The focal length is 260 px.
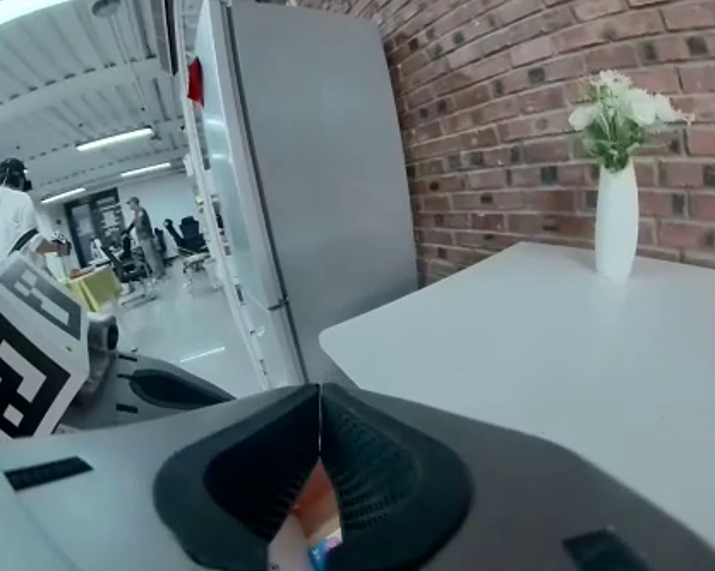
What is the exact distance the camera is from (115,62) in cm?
149.5

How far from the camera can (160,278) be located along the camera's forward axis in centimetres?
370.3

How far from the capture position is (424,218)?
3.058 ft

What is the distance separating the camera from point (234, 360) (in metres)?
1.718

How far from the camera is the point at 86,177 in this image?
260.4 centimetres

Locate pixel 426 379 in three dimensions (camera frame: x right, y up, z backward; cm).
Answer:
(7.3, -9.9, -26.8)

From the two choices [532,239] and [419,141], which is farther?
[419,141]

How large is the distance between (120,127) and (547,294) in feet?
16.546

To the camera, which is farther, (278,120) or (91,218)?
(91,218)

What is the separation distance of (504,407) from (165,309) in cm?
359.3

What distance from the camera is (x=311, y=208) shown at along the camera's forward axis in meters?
0.658

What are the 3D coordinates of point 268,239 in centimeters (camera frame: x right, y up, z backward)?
(-22.0, 11.4, -61.2)

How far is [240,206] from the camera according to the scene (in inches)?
22.00

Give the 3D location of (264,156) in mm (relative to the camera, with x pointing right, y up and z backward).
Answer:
(-218, 309, -553)

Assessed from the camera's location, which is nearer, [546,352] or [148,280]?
[546,352]

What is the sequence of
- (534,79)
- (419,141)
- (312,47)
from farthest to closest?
(419,141) > (312,47) > (534,79)

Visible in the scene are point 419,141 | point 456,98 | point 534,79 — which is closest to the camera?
point 534,79

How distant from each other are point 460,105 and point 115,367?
90.4 centimetres

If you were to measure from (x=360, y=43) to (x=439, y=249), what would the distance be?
0.739 meters

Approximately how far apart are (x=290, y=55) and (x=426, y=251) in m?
0.785

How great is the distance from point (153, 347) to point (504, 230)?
2.660 m

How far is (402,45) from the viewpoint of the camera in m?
0.680

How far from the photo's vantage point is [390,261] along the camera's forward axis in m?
0.871
